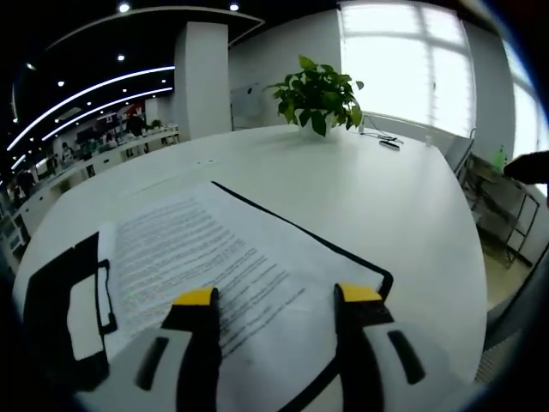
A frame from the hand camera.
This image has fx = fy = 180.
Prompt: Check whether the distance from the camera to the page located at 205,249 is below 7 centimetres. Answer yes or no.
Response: no

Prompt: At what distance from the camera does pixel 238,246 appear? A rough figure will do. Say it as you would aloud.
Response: sixteen centimetres

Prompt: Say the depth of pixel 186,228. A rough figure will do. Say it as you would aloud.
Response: nineteen centimetres

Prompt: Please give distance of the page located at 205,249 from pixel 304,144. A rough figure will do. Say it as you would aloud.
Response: fifty-three centimetres

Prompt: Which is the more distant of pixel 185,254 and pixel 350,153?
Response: pixel 350,153

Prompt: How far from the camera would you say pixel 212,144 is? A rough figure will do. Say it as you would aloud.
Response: sixty-nine centimetres

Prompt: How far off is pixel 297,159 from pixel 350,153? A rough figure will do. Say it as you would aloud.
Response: twenty centimetres

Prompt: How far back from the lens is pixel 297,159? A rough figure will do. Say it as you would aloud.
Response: forty-four centimetres

